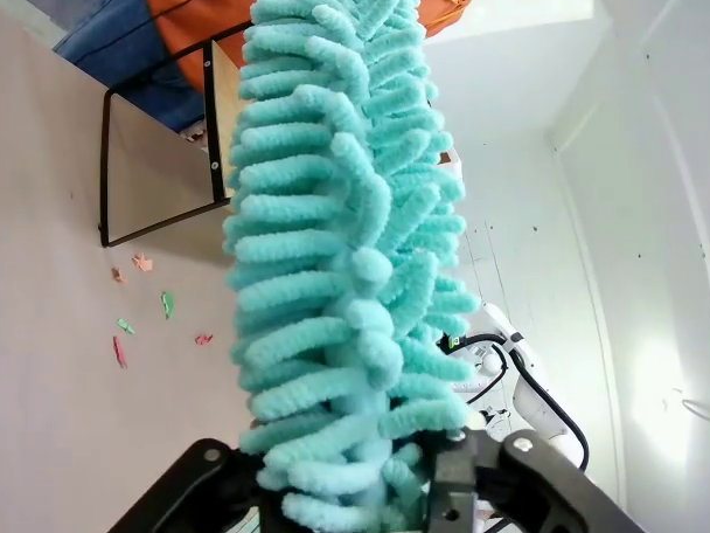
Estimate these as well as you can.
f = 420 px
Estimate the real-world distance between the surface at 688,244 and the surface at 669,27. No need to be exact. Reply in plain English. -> Roughly 4 feet.
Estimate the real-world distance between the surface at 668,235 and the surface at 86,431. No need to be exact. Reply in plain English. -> Roughly 9 feet.
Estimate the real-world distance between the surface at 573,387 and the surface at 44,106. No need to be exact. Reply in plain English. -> Roughly 13 feet.
